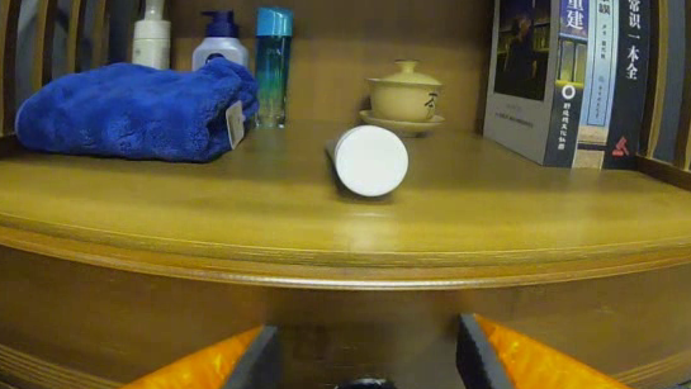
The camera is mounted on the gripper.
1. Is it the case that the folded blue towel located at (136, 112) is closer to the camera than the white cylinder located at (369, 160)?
No.
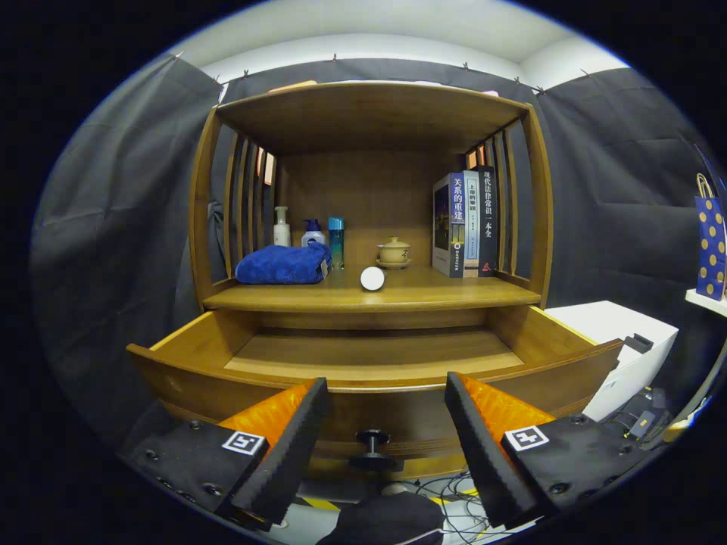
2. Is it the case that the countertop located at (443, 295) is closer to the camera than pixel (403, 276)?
Yes.
